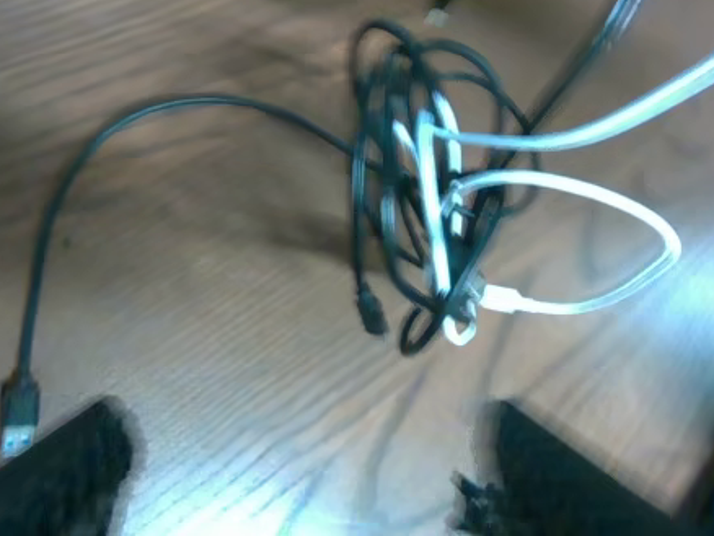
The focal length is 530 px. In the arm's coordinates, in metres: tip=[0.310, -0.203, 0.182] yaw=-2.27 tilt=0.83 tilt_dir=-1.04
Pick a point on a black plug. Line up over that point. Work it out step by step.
Black plug: at (20, 391)
Where the gripper would land: (174, 417)
Gap right in the image: about -0.070 m
Gap up in the image: about 0.010 m
Image right, in the arm's axes = (cos(yaw), sin(yaw)) = (cos(-2.27), sin(-2.27)) = (-0.644, -0.765)
Image up, in the arm's axes = (-sin(yaw), cos(yaw)) = (0.765, -0.644)
Move = gap right * image right + gap up * image up = -0.070 * (-0.644, -0.765) + 0.010 * (0.765, -0.644) = (0.053, 0.047) m
Goal = tip + move = (0.310, -0.203) + (0.053, 0.047) = (0.363, -0.156) m
Length of the move = sqrt(0.053^2 + 0.047^2) = 0.071 m
Lined up before moving (within 0.02 m)? 0.071 >= 0.02, so no
